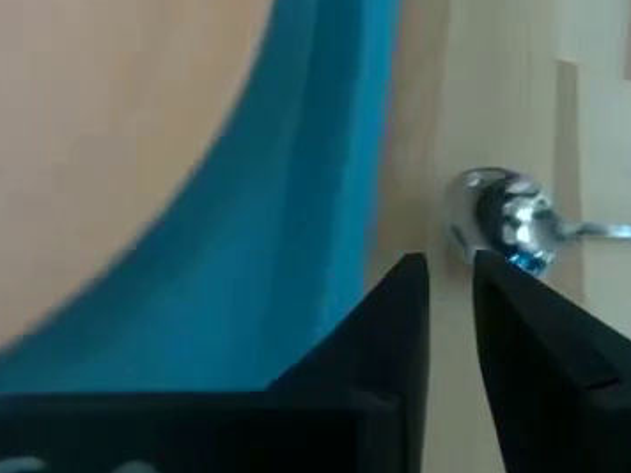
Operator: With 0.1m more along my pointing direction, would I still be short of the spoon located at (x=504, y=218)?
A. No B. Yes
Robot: A. No
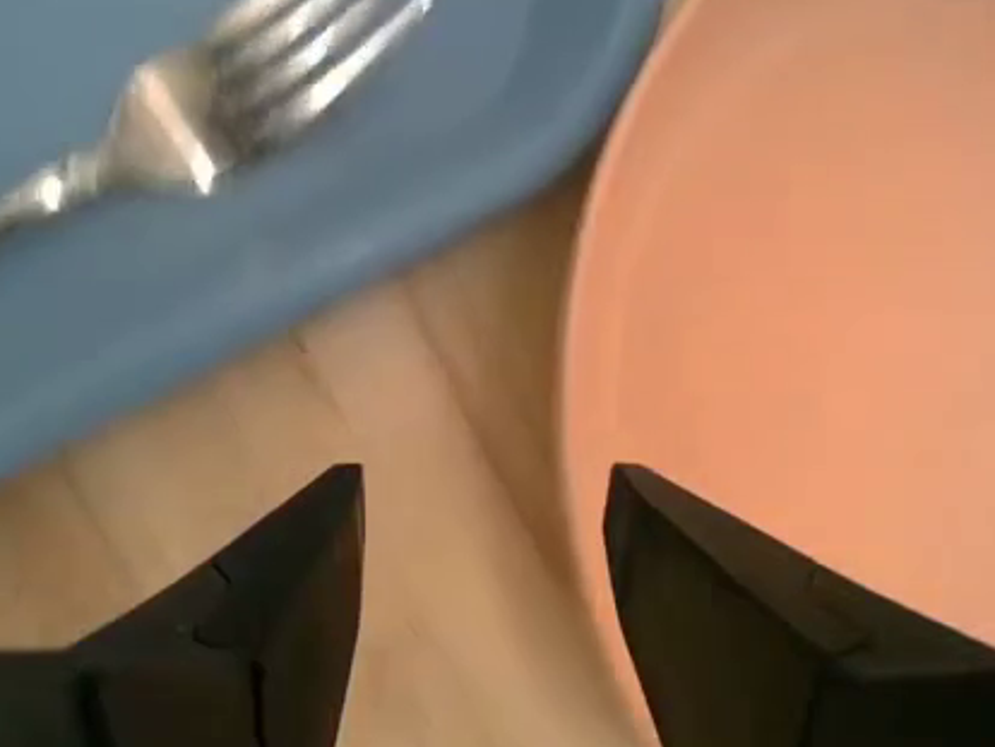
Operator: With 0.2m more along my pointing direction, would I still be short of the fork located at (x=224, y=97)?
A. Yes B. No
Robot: B. No
